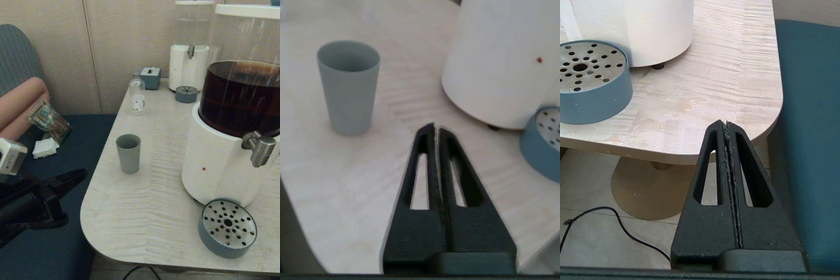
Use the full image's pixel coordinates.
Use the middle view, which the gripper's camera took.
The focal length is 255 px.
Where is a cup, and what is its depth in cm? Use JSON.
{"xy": [350, 89], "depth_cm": 31.1}
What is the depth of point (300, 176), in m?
0.31
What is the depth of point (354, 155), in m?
0.35
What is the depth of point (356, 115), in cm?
34.5
